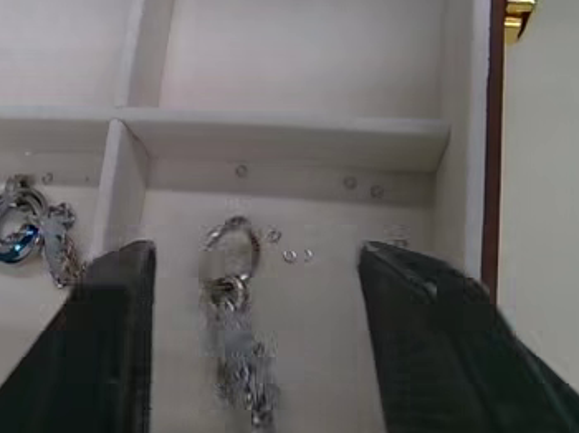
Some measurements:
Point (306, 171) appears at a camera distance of seven inches.
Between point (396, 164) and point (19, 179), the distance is four inches.
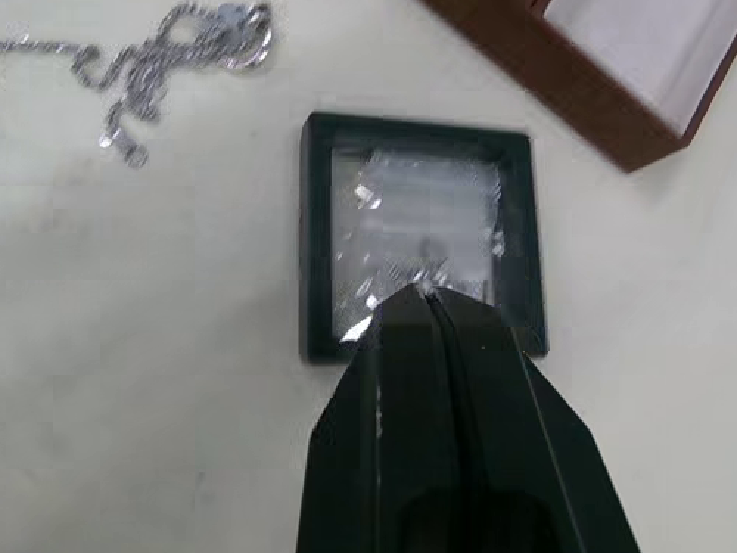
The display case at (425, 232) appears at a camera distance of seven inches.
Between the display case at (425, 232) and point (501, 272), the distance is one inch.
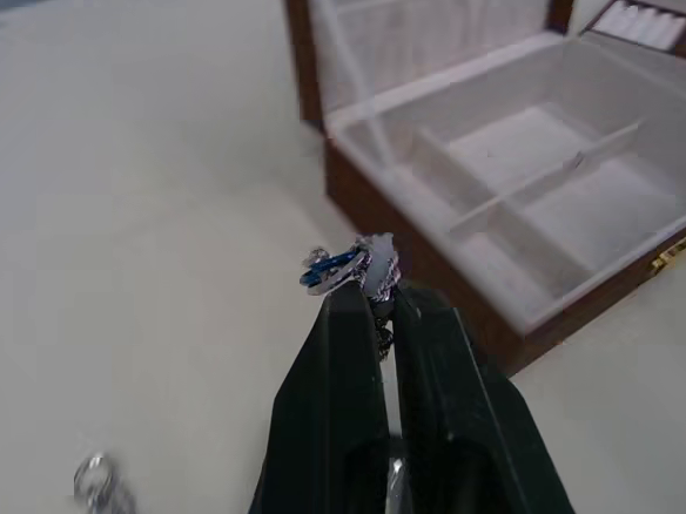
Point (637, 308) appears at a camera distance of ten inches.
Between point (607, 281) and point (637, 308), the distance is three inches.
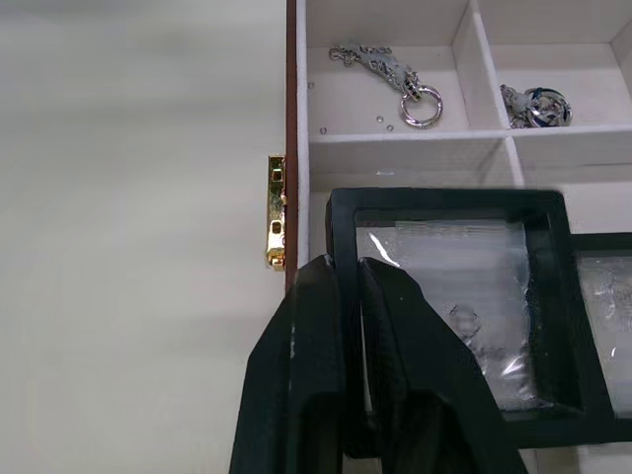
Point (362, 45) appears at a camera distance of seven inches.
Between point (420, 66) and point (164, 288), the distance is six inches.
